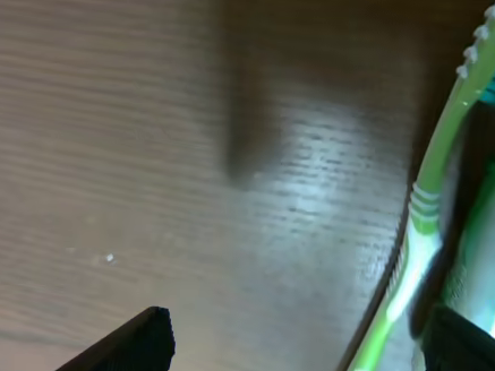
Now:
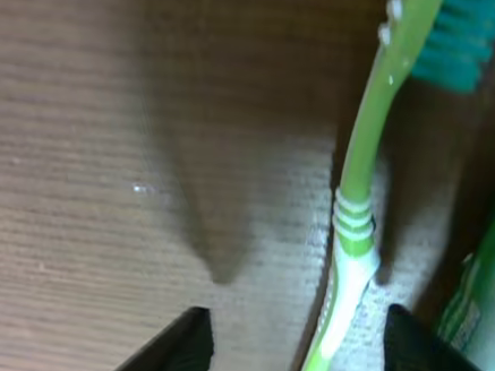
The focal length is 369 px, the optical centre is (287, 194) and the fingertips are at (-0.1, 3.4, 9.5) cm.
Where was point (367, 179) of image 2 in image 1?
[439, 175]
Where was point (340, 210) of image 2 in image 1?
[416, 198]
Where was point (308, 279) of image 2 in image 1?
[381, 256]
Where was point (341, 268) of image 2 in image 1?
[412, 244]
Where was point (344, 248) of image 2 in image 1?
[416, 228]
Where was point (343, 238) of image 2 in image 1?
[416, 219]
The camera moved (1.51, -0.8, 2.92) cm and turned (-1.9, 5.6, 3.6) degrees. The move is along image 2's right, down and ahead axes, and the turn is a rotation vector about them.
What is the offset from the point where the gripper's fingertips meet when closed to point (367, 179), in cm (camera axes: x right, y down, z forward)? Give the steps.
In image 1: (439, 175)
Lens distortion: small
With the camera's turn undone = (439, 175) rotated by (1.9, -5.6, -3.6) degrees = (397, 155)
Parallax in x = 397 - 367 = 30 px
Pixels from centre = 397 - 287 = 110 px
Depth = (focal length · move right - pixels from centre · move ahead) / parallax = (369 · 1.51 - 110 · 2.92) / 30 = (557.19 - 321.2) / 30 = 235.99 / 30 = 7.9 cm
Right of the camera = (x - centre x) · depth / focal length = (367 - 287) · 7.9 / 369 = 1.7 cm
Down from the camera = (y - centre y) · depth / focal length = (179 - 194) · 7.9 / 369 = -0.3 cm
From the fingertips = (right, down, depth) - fingertips = (1.7, -0.3, 7.9) - (-0.1, 3.4, 9.5) = (1.8, -3.7, -1.6) cm
Between the fingers? no
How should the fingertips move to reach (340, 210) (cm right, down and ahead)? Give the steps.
In image 1: (416, 198)
Lens distortion: small
With the camera's turn undone = (416, 198) rotated by (1.9, -5.6, -3.6) degrees = (376, 179)
Parallax in x = 376 - 340 = 36 px
Pixels from centre = 376 - 287 = 89 px
Depth = (focal length · move right - pixels from centre · move ahead) / parallax = (369 · 1.51 - 89 · 2.92) / 36 = (557.19 - 259.88) / 36 = 297.31 / 36 = 8.3 cm
Right of the camera = (x - centre x) · depth / focal length = (340 - 287) · 8.3 / 369 = 1.2 cm
Down from the camera = (y - centre y) · depth / focal length = (210 - 194) · 8.3 / 369 = 0.4 cm
From the fingertips = (right, down, depth) - fingertips = (1.2, 0.4, 8.3) - (-0.1, 3.4, 9.5) = (1.3, -3.0, -1.2) cm
Between the fingers? no
